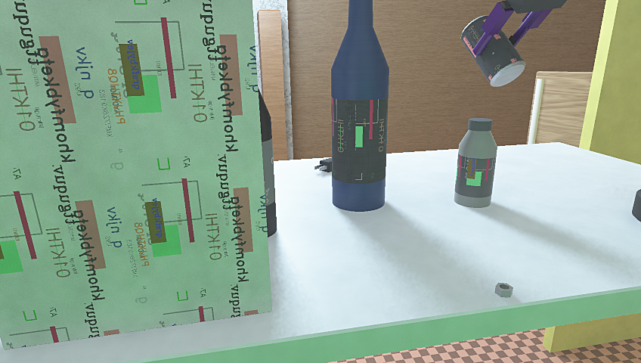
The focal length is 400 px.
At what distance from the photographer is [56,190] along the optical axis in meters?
0.273

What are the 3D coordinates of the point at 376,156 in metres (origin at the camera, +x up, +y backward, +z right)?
(0.033, -0.528, 0.073)

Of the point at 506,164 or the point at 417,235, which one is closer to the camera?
the point at 417,235

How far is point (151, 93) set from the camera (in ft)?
0.878

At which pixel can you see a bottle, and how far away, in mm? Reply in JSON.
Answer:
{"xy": [475, 165], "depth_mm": 534}

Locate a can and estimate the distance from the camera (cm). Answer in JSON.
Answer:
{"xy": [496, 54], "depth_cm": 71.3}

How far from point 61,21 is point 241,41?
10.8cm

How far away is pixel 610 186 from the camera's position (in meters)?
0.627

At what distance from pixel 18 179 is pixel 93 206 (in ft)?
0.157

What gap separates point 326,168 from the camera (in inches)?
28.53

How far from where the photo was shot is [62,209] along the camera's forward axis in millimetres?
278

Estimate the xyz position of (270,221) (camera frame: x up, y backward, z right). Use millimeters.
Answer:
(-48, -474, -59)

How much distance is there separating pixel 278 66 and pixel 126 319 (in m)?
2.359

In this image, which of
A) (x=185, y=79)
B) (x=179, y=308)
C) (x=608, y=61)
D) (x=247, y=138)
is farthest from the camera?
(x=608, y=61)

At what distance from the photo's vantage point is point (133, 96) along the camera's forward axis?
26.6 cm

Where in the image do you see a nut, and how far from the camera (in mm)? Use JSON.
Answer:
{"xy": [503, 290], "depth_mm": 351}

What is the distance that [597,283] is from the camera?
14.60 inches

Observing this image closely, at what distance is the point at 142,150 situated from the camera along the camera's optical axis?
277 mm

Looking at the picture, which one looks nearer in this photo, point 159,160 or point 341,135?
point 159,160

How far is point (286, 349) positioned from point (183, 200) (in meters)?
0.138
